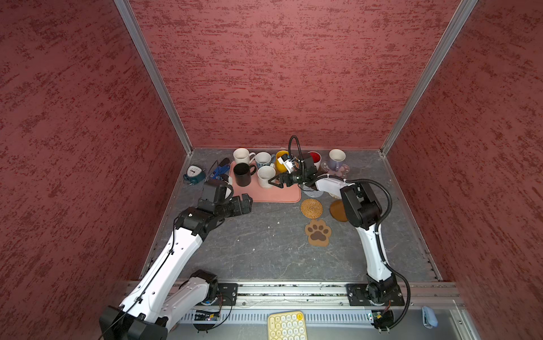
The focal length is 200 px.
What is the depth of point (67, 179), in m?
0.55
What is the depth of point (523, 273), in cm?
56.1
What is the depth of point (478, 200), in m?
0.69
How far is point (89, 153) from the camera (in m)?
0.61
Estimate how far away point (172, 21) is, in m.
0.77
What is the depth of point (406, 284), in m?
0.70
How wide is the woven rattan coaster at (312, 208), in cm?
10.0
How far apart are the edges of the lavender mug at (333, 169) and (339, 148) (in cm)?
12.2
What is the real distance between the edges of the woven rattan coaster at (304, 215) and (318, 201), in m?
0.10
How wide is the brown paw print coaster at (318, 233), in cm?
12.1
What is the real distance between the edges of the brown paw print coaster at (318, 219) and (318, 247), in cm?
12.2
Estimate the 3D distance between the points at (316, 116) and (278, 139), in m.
0.26
